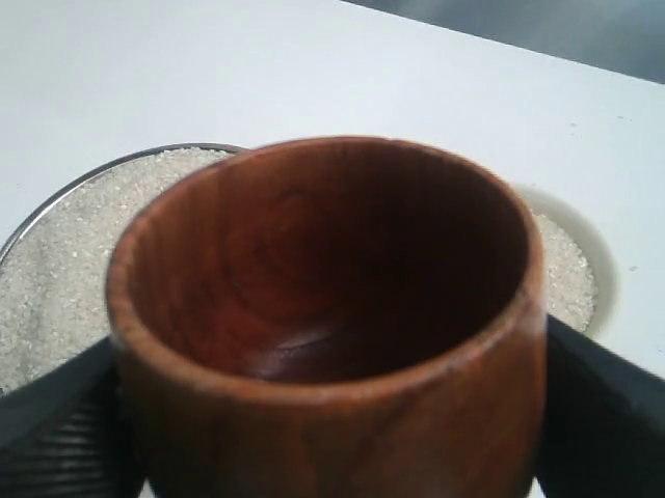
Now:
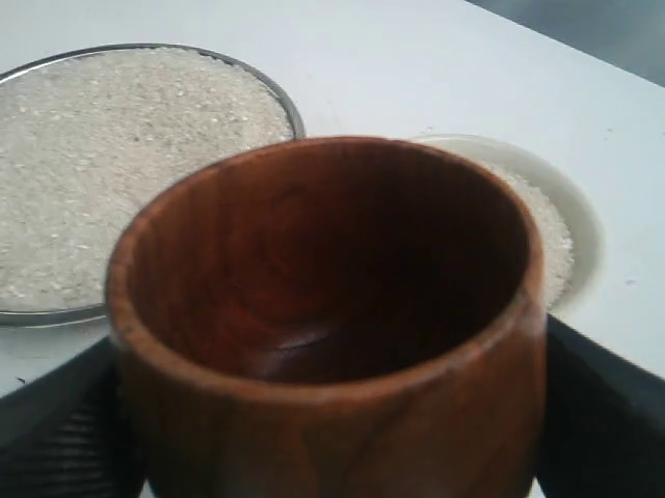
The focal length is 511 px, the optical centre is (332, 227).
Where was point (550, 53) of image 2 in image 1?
[504, 59]
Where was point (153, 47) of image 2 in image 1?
[159, 153]
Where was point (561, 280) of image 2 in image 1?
[586, 297]
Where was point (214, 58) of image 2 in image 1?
[218, 150]
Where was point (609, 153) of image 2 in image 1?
[581, 148]
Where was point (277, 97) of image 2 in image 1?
hidden
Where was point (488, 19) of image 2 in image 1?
[439, 35]
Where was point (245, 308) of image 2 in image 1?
moved
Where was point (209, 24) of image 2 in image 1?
[189, 103]
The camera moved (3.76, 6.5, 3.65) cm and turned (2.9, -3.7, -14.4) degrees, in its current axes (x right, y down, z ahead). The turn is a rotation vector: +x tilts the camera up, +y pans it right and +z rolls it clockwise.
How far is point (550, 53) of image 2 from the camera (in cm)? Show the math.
Same point in image 1: (504, 59)
Lens distortion: small
Corrected for the turn = (504, 59) rotated by (-2.9, 3.7, 14.4) degrees = (573, 135)
Disparity in y = 135 - 53 = 82 px
Pixels from centre = 135 - 227 = -92 px
Depth = (focal length * move down - pixels from centre * move ahead) / disparity = (511 * 6.5 - (-92) * 3.65) / 82 = (3321.5 - (-335.8)) / 82 = 3657.3 / 82 = 44.6 cm
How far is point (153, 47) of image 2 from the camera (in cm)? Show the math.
Same point in image 1: (159, 153)
Lens distortion: small
Corrected for the turn = (159, 153) rotated by (-2.9, 3.7, 14.4) degrees = (216, 145)
Disparity in y = 145 - 47 = 98 px
Pixels from centre = 145 - 227 = -82 px
Depth = (focal length * move down - pixels from centre * move ahead) / disparity = (511 * 6.5 - (-82) * 3.65) / 98 = (3321.5 - (-299.3)) / 98 = 3620.8 / 98 = 36.9 cm
